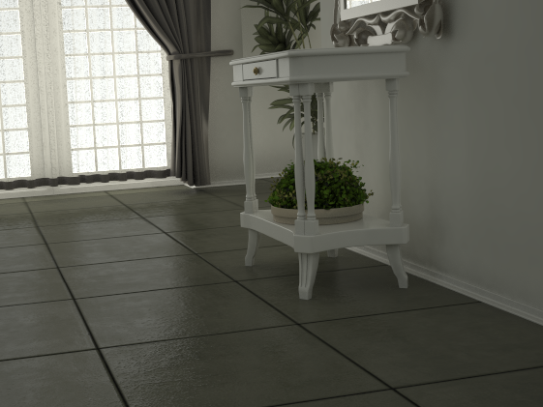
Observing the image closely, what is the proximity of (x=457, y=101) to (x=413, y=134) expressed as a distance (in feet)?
1.02

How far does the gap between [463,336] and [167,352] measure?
2.59 feet

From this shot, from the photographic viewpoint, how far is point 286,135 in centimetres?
665

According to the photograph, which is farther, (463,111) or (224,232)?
(224,232)

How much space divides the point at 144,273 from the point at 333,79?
111cm

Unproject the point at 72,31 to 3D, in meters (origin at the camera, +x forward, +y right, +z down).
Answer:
(5.62, -1.34, -1.16)

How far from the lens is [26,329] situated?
2545 mm

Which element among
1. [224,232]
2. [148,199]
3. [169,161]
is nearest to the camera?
[224,232]

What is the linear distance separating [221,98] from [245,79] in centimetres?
300

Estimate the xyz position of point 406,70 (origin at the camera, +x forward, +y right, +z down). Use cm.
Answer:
(282, 43, -43)

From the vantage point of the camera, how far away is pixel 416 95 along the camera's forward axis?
303cm

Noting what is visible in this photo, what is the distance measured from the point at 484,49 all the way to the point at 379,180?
0.85 m

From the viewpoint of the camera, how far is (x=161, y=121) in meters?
5.89

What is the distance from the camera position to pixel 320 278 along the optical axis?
10.1 feet

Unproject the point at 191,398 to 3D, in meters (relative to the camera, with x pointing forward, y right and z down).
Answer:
(1.93, -0.18, 0.44)

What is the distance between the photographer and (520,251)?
2.55 metres

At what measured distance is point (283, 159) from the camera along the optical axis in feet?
21.8

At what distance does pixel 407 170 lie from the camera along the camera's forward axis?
3148 mm

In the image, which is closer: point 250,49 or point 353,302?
point 353,302

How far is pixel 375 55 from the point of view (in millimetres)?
2757

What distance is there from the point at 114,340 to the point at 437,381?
91 cm

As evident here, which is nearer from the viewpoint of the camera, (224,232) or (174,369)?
(174,369)

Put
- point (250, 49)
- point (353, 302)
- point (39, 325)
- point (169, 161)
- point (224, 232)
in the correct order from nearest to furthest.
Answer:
point (39, 325) < point (353, 302) < point (224, 232) < point (169, 161) < point (250, 49)
